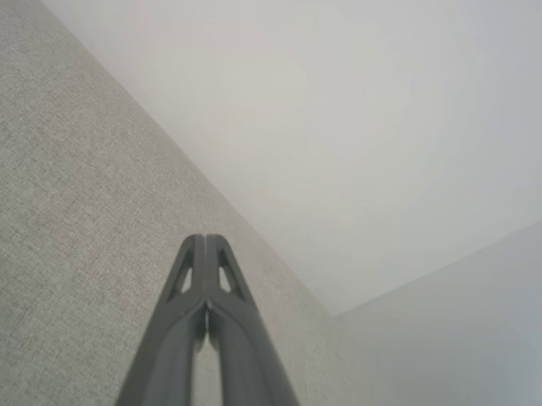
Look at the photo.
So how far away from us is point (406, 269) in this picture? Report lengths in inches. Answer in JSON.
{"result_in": 32.0}
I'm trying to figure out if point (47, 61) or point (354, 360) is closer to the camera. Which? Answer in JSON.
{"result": "point (47, 61)"}
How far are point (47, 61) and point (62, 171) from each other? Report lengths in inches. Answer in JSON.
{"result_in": 5.4}
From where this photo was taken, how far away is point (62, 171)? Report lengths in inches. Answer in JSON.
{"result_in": 9.3}
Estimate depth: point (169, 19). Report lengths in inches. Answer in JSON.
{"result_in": 20.1}
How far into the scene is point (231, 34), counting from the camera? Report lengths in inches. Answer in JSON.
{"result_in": 20.9}
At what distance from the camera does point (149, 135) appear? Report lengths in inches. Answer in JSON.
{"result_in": 15.3}
